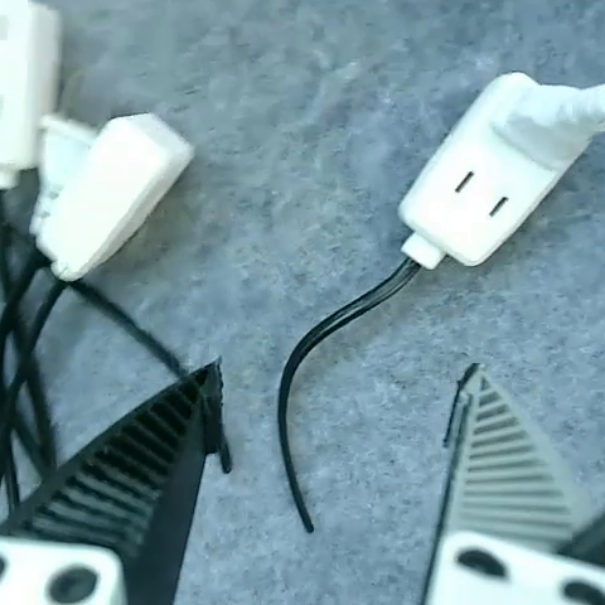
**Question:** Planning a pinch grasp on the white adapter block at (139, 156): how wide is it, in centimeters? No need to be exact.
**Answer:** ~3 cm

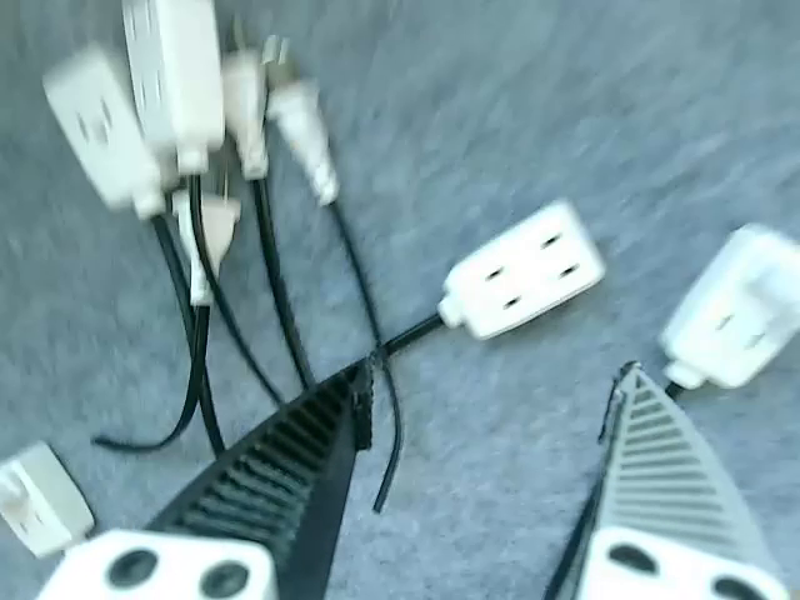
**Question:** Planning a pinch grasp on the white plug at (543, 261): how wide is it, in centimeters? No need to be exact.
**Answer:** ~3 cm

